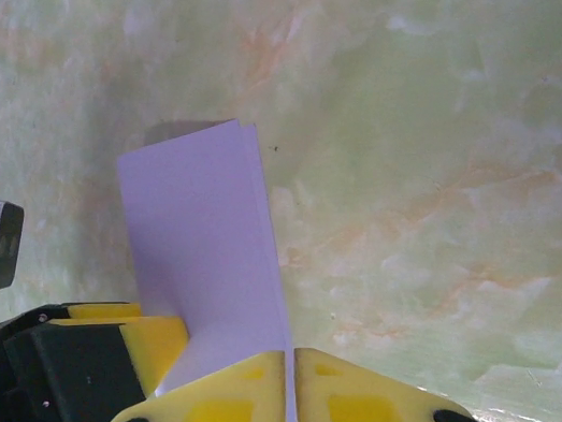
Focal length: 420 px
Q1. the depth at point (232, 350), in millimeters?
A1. 212 millimeters.

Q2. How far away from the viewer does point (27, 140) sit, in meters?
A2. 0.387 meters.

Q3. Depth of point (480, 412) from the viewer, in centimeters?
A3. 14.6 centimeters.

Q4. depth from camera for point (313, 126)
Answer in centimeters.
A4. 18.0 centimeters.

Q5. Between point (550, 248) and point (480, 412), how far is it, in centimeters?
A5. 6.3 centimeters.

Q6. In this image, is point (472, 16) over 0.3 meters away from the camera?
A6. Nope.

